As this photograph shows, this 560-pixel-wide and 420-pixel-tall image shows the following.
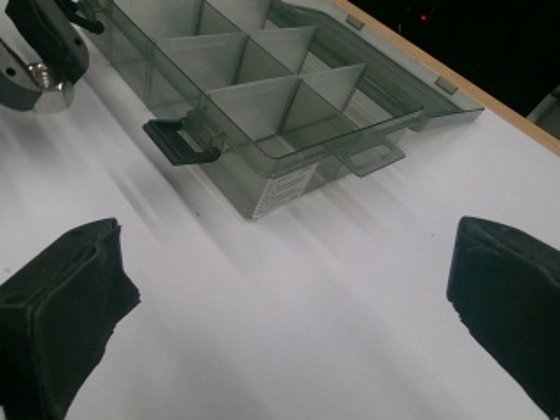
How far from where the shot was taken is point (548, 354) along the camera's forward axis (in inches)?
2.73

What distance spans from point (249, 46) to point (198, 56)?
33 mm

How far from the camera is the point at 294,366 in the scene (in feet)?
0.478

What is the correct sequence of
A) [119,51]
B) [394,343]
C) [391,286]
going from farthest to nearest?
[119,51] → [391,286] → [394,343]

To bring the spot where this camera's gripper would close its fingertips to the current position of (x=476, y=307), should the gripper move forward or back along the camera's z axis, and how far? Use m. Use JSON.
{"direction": "back", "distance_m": 0.026}

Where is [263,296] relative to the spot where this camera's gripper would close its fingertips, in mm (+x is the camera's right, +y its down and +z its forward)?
(-7, 30, 48)

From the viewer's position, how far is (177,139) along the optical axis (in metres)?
0.170

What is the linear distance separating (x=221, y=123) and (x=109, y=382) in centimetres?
10.9

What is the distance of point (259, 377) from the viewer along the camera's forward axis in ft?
0.454

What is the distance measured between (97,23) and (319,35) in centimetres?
14.5

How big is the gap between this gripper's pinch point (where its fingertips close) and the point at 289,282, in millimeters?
63

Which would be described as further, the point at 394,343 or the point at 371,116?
the point at 371,116

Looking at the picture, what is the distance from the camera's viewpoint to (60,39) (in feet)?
0.500

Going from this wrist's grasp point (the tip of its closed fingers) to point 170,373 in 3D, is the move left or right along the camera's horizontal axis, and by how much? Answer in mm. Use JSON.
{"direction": "left", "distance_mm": 38}

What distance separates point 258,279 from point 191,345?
4.2cm

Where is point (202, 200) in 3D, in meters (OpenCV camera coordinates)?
(-0.039, -0.005, 0.185)

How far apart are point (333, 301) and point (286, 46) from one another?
7.00 inches

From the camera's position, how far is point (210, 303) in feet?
0.494

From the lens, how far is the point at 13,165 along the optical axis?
0.531ft

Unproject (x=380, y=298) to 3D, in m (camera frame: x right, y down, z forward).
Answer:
(0.046, 0.041, 0.182)

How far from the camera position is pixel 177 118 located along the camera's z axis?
0.194 m

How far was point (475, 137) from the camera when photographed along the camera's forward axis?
1.075ft

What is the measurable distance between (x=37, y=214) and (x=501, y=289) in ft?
0.531

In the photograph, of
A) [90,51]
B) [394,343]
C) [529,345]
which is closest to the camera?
[529,345]

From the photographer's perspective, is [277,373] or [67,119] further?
[67,119]

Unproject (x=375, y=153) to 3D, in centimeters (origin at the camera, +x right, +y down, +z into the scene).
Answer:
(4.8, -2.9, 19.7)
